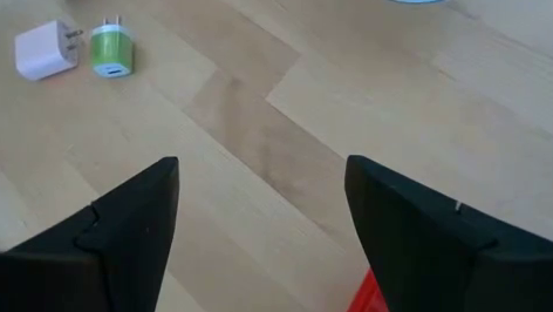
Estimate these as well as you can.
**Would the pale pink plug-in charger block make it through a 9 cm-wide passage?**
yes

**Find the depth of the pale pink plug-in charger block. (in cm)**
32.3

